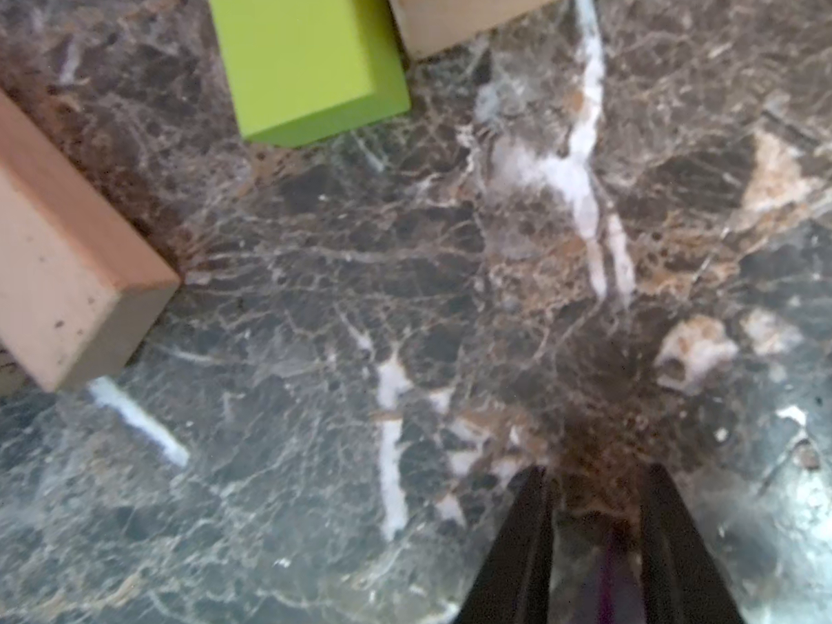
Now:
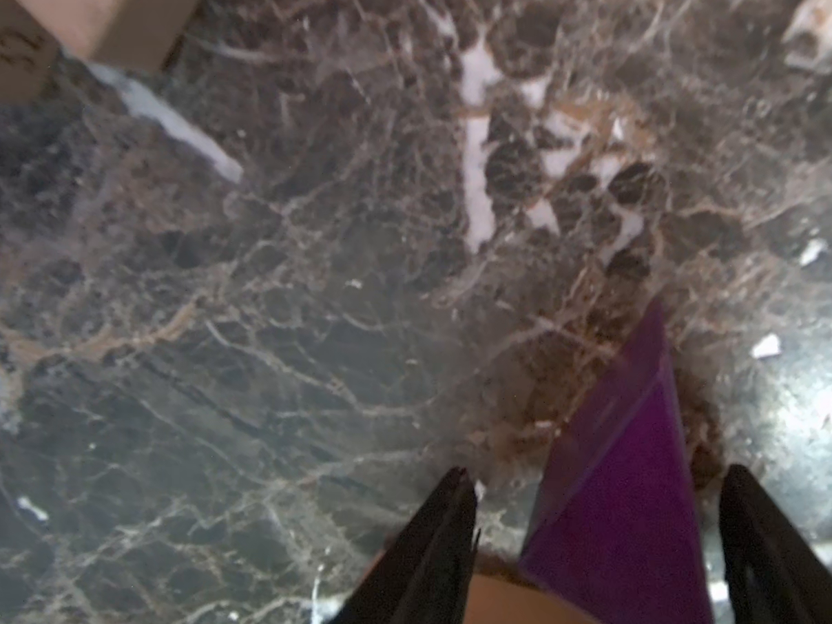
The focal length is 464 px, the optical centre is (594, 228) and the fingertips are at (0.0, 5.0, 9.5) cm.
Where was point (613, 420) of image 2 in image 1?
out of view
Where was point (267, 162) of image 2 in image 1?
[210, 449]
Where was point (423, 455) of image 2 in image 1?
out of view
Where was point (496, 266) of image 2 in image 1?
[409, 553]
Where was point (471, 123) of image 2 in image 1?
[386, 424]
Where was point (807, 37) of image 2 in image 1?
[675, 363]
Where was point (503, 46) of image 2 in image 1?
[413, 360]
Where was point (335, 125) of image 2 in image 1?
[269, 420]
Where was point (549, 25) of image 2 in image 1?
[452, 344]
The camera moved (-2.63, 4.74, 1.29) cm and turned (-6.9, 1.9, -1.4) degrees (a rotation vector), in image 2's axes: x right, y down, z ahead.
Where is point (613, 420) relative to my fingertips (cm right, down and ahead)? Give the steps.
In image 1: out of view, so can't triangulate
Depth ≈ 8.6 cm
Right of the camera ≈ 0.4 cm
Down from the camera ≈ 3.3 cm
From the fingertips = (right, down, depth) − fingertips = (0.4, 3.3, 8.6) − (0.0, 5.0, 9.5) = (0.4, -1.7, -0.9) cm
Between the fingers? no
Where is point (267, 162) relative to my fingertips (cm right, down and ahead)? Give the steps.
In image 1: (210, 449)
Lens distortion: small, but non-square pixels can throw off triangulation
Depth ≈ 10.0 cm
Right of the camera = (x − centre x) × depth / focal length = (267 − 594) × 10.0 / 464 = -7.0 cm
Down from the camera = (y − centre y) × depth / focal length = (162 − 228) × 10.0 / 464 = -1.4 cm
From the fingertips = (right, down, depth) − fingertips = (-7.0, -1.4, 10.0) − (0.0, 5.0, 9.5) = (-7.0, -6.4, 0.5) cm
Between the fingers? no
